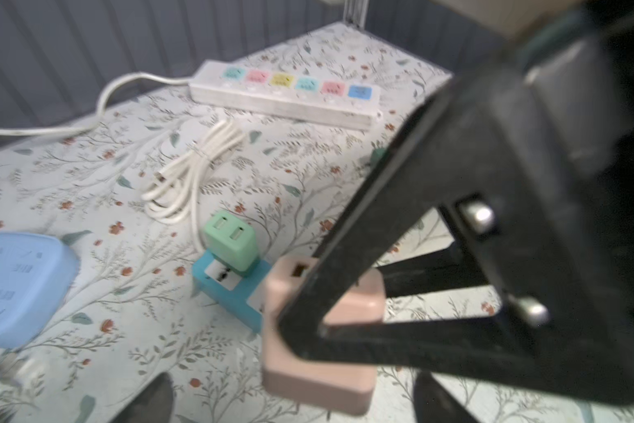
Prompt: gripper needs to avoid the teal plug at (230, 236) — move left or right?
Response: right

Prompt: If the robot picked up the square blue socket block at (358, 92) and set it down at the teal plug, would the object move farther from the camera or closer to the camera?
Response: closer

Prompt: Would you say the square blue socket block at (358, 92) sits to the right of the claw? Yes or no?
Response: yes

